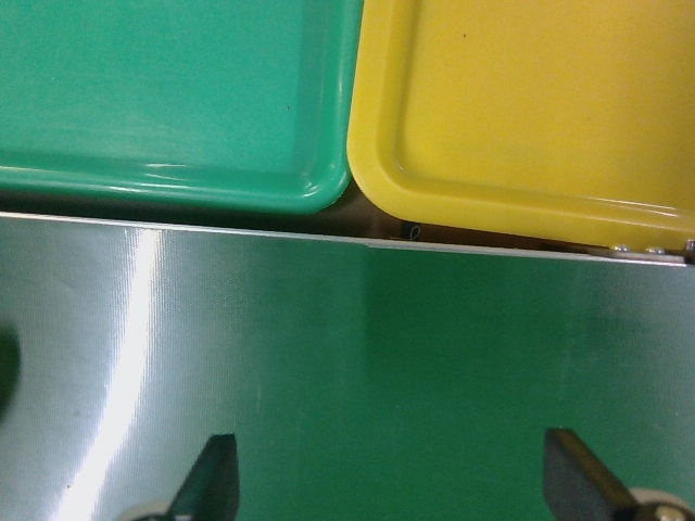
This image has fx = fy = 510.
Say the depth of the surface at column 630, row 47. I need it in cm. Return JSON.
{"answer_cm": 26.1}

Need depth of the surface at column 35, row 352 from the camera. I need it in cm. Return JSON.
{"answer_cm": 21.4}

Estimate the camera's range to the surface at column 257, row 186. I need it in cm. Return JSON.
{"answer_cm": 25.5}

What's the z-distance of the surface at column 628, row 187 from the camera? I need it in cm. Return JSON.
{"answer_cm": 26.9}

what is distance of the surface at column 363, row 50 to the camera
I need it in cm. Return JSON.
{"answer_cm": 23.7}

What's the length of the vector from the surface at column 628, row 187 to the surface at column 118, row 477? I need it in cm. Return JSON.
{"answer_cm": 28.7}

